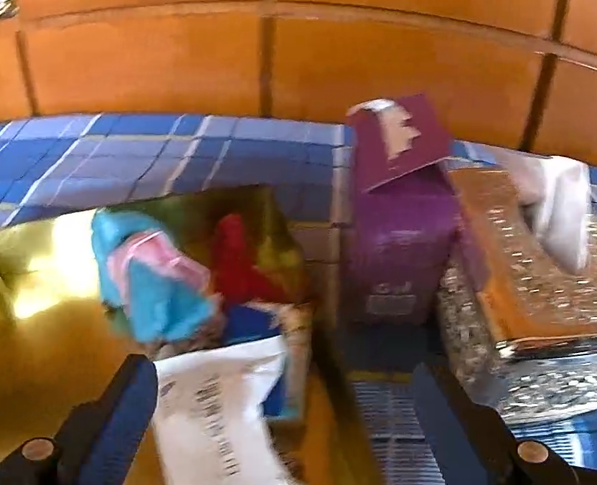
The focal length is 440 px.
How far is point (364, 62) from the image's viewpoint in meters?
0.54

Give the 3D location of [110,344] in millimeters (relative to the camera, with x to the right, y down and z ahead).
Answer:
(-139, 75, 300)

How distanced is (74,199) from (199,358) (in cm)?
29.9

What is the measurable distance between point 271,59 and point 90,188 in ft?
0.93

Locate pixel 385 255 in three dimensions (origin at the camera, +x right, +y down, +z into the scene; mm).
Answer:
(55, 8, 274)

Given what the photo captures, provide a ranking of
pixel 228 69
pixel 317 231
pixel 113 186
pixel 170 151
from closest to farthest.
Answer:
pixel 317 231, pixel 113 186, pixel 170 151, pixel 228 69

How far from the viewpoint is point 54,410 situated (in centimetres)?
25.4

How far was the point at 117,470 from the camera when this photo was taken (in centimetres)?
7.8

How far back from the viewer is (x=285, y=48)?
0.54m

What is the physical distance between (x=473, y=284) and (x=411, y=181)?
0.07 meters

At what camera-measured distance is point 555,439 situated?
0.781ft

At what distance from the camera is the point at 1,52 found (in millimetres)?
546

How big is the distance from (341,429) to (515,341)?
0.365ft

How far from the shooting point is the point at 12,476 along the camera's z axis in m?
0.06

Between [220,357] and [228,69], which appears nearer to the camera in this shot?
[220,357]

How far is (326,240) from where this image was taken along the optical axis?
0.39 meters

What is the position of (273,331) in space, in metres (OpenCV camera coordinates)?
(-0.015, 0.054, 0.265)

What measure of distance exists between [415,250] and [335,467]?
0.463 feet

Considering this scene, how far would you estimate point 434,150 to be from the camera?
23.8 cm

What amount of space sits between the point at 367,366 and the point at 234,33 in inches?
17.67

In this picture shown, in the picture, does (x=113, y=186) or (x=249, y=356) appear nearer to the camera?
(x=249, y=356)

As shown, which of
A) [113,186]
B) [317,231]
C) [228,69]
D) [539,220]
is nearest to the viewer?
[539,220]

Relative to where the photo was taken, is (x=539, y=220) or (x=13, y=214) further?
(x=13, y=214)
